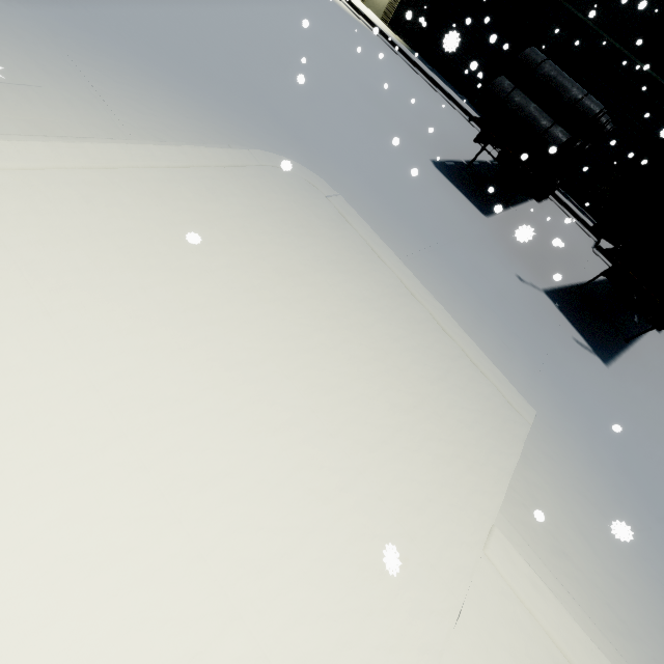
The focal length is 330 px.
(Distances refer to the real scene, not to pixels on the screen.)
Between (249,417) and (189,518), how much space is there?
2.50ft

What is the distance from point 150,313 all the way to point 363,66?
45.5ft

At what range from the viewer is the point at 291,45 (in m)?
9.44

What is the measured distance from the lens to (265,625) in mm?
1943

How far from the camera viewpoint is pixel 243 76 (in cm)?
670

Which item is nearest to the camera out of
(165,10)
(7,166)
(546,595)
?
(7,166)

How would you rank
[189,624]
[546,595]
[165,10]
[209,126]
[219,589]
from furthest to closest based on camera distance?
[165,10] > [209,126] > [546,595] > [219,589] > [189,624]

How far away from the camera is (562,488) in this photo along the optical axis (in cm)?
437

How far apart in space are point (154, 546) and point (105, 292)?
1847 mm

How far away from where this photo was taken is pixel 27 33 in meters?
4.25

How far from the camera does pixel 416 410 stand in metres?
3.51

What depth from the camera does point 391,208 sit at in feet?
21.8

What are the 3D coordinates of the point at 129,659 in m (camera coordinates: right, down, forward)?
(-1.00, 1.61, 1.63)

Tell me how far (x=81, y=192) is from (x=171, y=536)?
2.97m

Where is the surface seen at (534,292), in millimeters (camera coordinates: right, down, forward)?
(4823, -950, 7895)

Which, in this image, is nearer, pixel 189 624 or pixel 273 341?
pixel 189 624

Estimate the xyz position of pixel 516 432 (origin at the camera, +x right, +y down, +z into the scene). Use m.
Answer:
(2.28, 1.24, 4.10)

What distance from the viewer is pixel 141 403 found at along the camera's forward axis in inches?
89.9

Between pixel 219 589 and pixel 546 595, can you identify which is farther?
pixel 546 595

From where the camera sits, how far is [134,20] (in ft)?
19.1

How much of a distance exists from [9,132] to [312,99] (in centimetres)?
642

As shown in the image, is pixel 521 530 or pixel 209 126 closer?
pixel 521 530

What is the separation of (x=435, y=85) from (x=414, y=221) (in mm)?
15241
